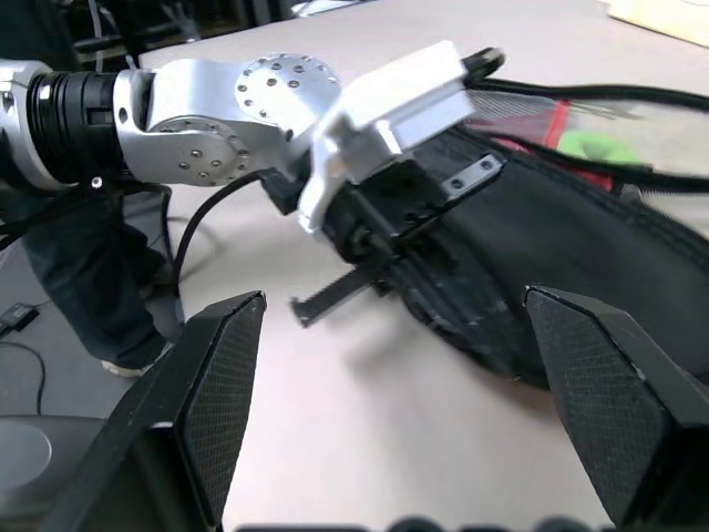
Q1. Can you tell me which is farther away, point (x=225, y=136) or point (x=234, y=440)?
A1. point (x=225, y=136)

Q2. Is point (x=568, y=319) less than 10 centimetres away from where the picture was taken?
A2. yes

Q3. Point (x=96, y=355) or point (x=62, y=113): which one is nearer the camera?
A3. point (x=62, y=113)

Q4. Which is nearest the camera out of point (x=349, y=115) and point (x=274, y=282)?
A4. point (x=349, y=115)

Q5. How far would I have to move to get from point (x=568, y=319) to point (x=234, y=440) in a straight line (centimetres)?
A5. roughly 6.8 centimetres

